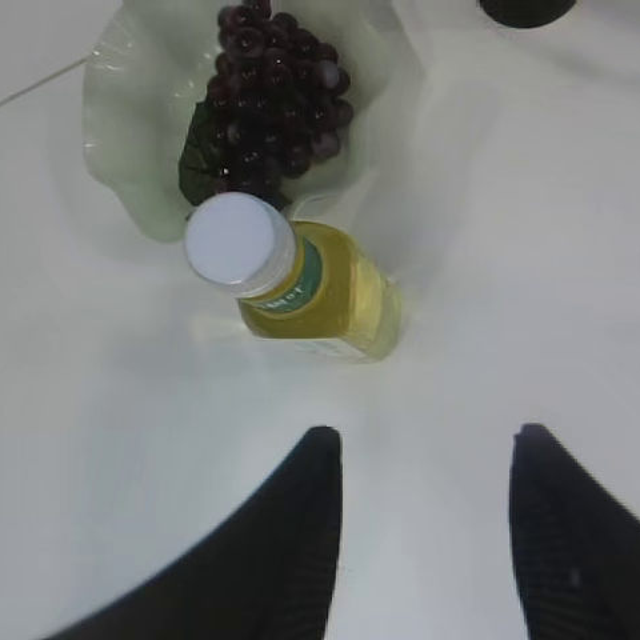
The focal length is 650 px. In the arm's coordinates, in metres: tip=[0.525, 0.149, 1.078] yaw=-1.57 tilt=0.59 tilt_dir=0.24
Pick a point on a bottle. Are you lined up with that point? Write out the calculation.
Bottle: at (326, 286)
Going straight down, the gripper lands at: (492, 443)
Offset right in the picture ≈ -0.073 m
Offset up in the picture ≈ 0.076 m
Picture right, in the arm's axes = (cos(yaw), sin(yaw)) = (cos(-1.57), sin(-1.57)) = (0.001, -1.000)
Picture up, in the arm's axes = (-sin(yaw), cos(yaw)) = (1.000, 0.001)
Move = offset right × picture right + offset up × picture up = -0.073 × (0.001, -1.000) + 0.076 × (1.000, 0.001) = (0.076, 0.073) m
New position = tip + move = (0.525, 0.149) + (0.076, 0.073) = (0.601, 0.222) m
Length of the move = √(0.076² + 0.073²) = 0.105 m
Lined up (within 0.02 m)? 0.105 ≥ 0.02, so no
